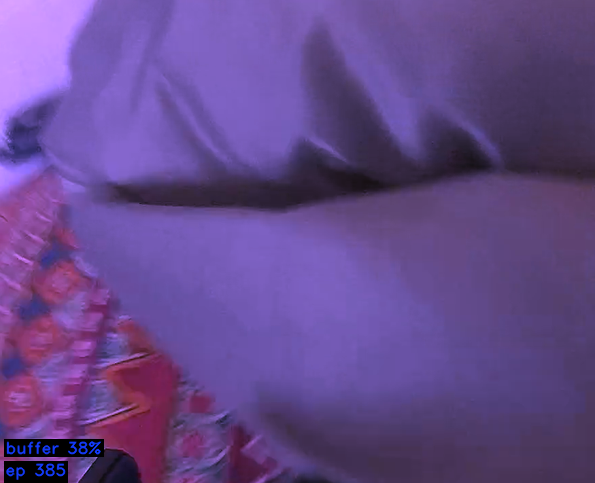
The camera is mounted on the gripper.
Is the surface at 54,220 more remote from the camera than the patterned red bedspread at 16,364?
Yes.
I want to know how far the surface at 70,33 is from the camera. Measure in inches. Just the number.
14.6
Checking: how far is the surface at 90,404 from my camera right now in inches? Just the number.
8.8
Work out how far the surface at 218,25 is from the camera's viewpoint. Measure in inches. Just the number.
5.7
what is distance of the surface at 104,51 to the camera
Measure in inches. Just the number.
7.9
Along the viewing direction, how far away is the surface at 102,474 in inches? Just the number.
3.3
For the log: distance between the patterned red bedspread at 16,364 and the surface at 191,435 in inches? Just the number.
5.5
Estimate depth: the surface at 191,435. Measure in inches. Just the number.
7.7
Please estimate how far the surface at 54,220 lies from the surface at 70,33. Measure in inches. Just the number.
6.5
